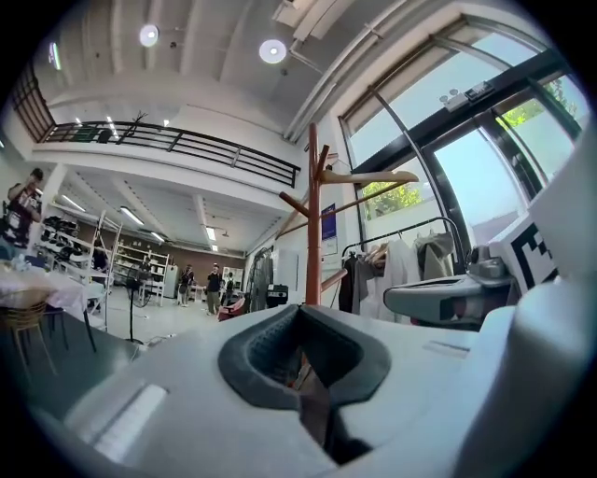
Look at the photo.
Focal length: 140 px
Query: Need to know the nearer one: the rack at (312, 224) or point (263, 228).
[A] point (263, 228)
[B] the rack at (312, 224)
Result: B
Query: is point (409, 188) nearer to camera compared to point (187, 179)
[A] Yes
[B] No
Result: A
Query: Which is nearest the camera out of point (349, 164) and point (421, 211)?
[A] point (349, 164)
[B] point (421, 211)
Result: B
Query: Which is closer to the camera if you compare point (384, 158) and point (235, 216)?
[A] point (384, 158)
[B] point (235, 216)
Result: A
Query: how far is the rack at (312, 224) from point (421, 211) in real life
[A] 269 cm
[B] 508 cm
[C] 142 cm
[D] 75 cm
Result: C
